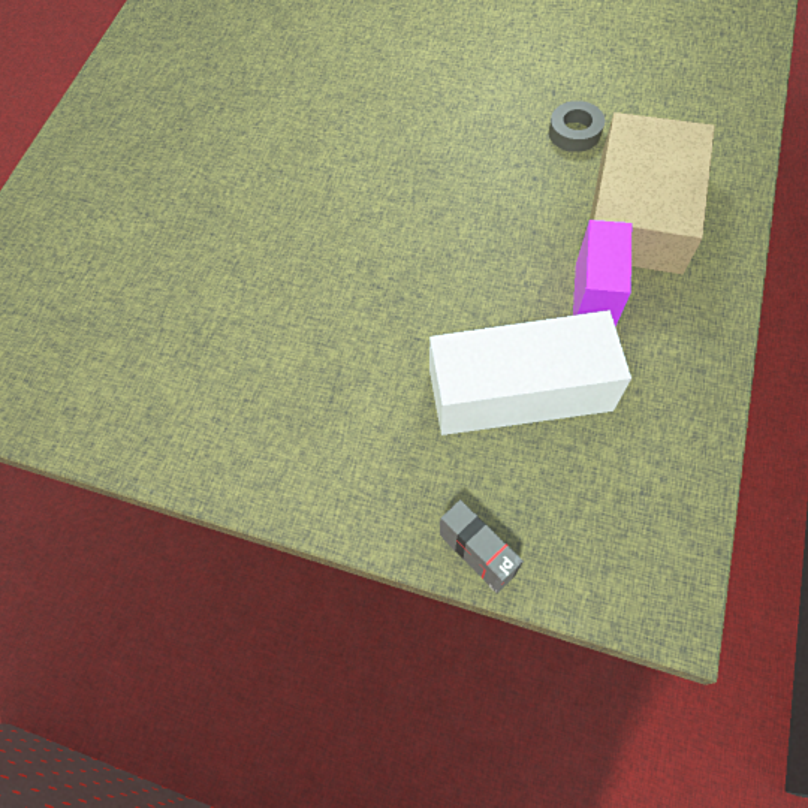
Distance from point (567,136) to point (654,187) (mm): 136 millimeters
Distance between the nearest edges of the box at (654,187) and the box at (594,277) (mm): 6 millimeters
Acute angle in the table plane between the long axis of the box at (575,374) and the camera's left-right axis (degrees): 8°
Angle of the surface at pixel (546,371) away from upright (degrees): 90°
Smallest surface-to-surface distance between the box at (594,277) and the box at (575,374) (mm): 18 millimeters
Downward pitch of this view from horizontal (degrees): 65°
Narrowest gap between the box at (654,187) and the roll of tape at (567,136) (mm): 13 millimeters
